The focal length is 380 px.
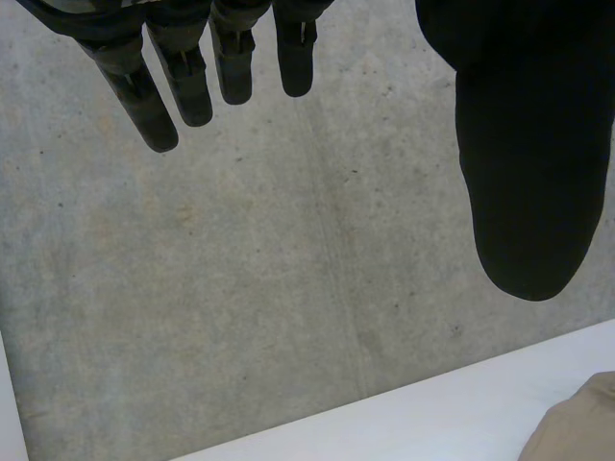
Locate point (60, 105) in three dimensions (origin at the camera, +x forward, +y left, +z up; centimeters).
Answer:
(64.1, 42.6, 22.1)

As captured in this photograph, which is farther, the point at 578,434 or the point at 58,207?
the point at 58,207

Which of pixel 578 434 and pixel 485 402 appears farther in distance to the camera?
pixel 485 402

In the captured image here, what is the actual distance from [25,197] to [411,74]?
0.74m

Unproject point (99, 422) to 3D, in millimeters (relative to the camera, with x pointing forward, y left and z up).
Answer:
(630, 352, -318)

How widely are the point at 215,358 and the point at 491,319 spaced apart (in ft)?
1.80

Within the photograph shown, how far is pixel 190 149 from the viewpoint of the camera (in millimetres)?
675

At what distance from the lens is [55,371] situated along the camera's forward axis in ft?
2.04

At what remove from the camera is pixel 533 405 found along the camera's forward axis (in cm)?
57.1

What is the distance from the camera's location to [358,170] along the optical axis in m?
0.73

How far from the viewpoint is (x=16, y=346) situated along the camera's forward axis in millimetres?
613

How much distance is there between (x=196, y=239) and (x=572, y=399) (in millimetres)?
592

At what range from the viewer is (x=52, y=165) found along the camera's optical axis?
0.64 metres

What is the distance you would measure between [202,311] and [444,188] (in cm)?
52.4

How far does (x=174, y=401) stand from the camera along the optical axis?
65.2cm

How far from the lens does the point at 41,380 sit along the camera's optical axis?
618 mm

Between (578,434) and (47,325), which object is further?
(47,325)

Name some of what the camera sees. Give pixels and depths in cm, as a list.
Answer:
- shorts (577, 426): 40.3 cm
